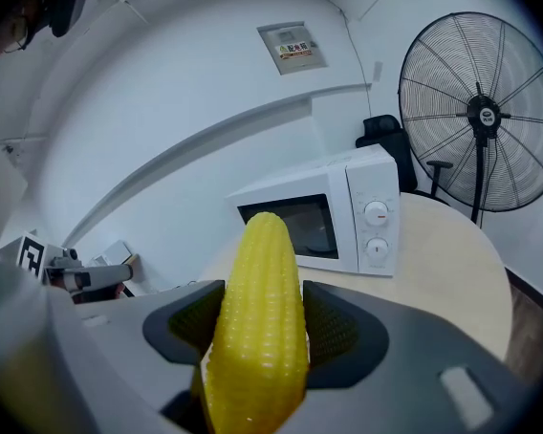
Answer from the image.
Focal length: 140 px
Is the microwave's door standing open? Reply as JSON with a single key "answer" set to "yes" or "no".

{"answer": "no"}

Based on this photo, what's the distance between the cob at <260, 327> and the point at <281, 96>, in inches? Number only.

50.7

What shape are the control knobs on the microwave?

The knobs are round.

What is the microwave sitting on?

It is sitting on a light-coloured table.

